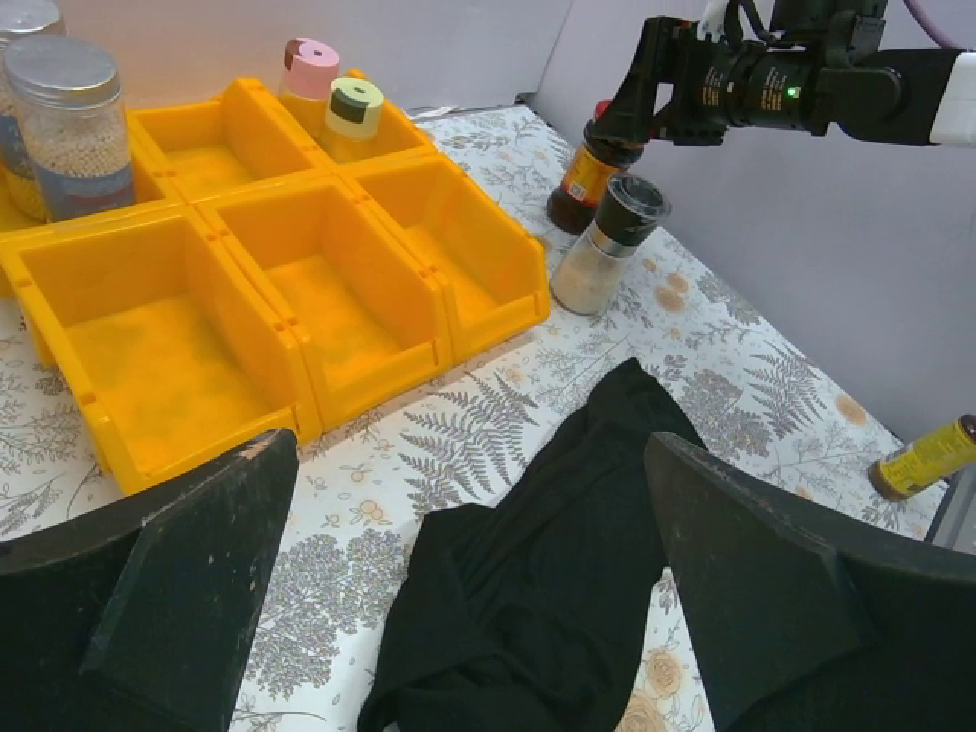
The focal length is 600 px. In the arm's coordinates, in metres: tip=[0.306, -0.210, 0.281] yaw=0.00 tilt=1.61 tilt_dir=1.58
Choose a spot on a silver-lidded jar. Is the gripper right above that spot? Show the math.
Silver-lidded jar: pixel (66, 84)
Going straight down, the gripper lands at: (321, 696)
Error right in the picture ≈ -0.215 m
Error up in the picture ≈ 0.262 m
Picture right, in the arm's axes = (cos(yaw), sin(yaw)) = (cos(0.00), sin(0.00)) = (1.000, 0.000)
Picture up, in the arm's axes = (-sin(yaw), cos(yaw)) = (0.000, 1.000)
Move = error right × picture right + error up × picture up = -0.215 × (1.000, 0.000) + 0.262 × (0.000, 1.000) = (-0.215, 0.262) m
Goal = tip + move = (0.306, -0.210) + (-0.215, 0.262) = (0.091, 0.052) m
Distance to move = √((-0.215)² + 0.262²) = 0.339 m
Lined up (within 0.02 m)? 0.339 ≥ 0.02, so no
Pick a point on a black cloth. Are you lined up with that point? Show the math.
Black cloth: pixel (516, 621)
Going straight down, the gripper lands at: (321, 696)
Error right in the picture ≈ 0.106 m
Error up in the picture ≈ 0.042 m
Picture right, in the arm's axes = (cos(yaw), sin(yaw)) = (cos(0.00), sin(0.00)) = (1.000, 0.000)
Picture up, in the arm's axes = (-sin(yaw), cos(yaw)) = (0.000, 1.000)
Move = error right × picture right + error up × picture up = 0.106 × (1.000, 0.000) + 0.042 × (0.000, 1.000) = (0.106, 0.042) m
Goal = tip + move = (0.306, -0.210) + (0.106, 0.042) = (0.412, -0.168) m
Distance to move = √(0.106² + 0.042²) = 0.114 m
Lined up (within 0.02 m)? 0.114 ≥ 0.02, so no
